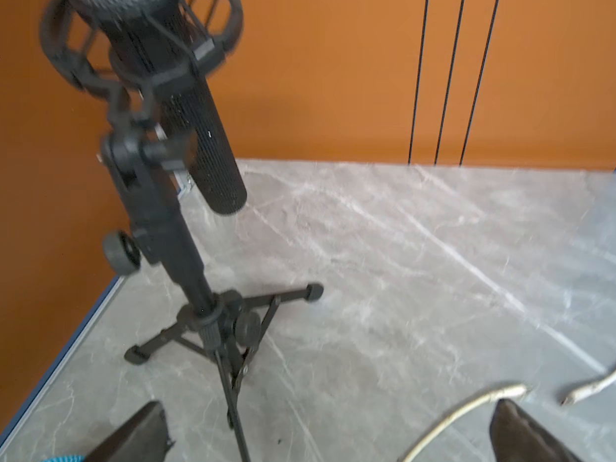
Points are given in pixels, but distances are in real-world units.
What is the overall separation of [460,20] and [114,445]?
44.3 cm

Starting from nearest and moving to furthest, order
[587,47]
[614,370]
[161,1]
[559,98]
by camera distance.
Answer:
[161,1]
[614,370]
[587,47]
[559,98]

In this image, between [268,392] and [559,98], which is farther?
[559,98]

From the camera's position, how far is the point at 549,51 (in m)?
0.361

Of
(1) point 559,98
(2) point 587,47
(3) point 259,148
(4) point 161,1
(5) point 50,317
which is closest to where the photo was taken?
(4) point 161,1

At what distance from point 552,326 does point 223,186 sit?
0.982 feet

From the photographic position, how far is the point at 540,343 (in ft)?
0.858

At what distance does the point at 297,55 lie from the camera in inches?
16.63

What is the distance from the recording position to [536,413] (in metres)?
0.228

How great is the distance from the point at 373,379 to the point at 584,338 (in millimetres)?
179

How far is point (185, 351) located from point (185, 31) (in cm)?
23.2

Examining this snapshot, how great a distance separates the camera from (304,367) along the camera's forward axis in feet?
0.896

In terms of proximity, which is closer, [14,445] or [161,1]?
[161,1]

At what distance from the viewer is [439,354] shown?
10.48 inches

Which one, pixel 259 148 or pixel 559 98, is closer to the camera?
pixel 559 98

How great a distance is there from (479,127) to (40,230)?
0.498 m

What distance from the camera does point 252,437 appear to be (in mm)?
242

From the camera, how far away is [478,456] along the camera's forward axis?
0.708 feet

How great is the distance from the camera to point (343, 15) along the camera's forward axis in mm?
383

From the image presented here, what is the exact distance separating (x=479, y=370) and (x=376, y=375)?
81 mm

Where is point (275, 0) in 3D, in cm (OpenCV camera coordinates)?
(-3.6, -25.0, 38.9)

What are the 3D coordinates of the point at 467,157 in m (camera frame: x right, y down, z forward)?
(0.229, -0.098, 0.463)

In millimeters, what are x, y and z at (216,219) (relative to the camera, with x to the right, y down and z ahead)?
(-110, -14, 416)
